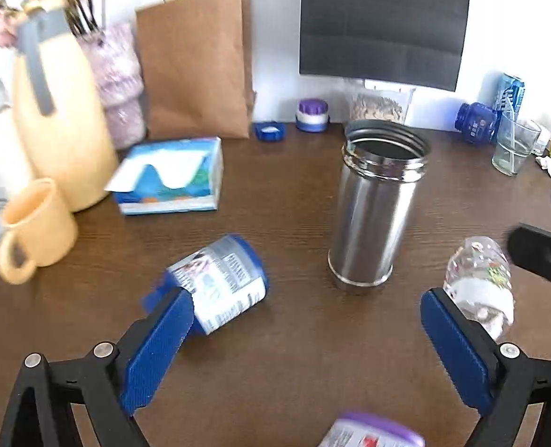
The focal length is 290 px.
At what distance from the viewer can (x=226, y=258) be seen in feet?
0.734

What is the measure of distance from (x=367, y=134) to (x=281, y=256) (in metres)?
0.159

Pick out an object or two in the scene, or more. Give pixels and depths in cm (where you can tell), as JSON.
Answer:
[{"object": "clear plastic bottle", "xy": [482, 285]}, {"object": "blue-capped jar", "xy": [218, 280], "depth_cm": 21.4}, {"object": "tissue box", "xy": [171, 177], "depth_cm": 29.7}, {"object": "brown table", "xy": [308, 361], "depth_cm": 22.0}, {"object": "steel cup", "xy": [374, 210], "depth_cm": 20.0}]

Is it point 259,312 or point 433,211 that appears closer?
point 259,312

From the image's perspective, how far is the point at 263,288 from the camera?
0.235 meters

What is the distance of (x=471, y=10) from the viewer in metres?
0.341

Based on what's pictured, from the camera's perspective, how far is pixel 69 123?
0.961 feet

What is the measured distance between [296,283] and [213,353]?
10.5 centimetres

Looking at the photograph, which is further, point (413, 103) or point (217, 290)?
point (413, 103)

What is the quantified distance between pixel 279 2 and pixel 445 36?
0.921 ft

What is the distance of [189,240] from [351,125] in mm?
219

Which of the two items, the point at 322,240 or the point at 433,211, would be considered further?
the point at 433,211

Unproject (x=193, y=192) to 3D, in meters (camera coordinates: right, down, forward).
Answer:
(-0.098, -0.036, 0.333)

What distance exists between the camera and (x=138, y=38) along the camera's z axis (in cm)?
40.4

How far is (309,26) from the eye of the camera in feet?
1.086

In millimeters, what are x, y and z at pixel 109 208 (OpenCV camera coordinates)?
(-240, -18, 369)

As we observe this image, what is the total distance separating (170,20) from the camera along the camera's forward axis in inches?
14.79

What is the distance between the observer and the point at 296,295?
26.8 cm
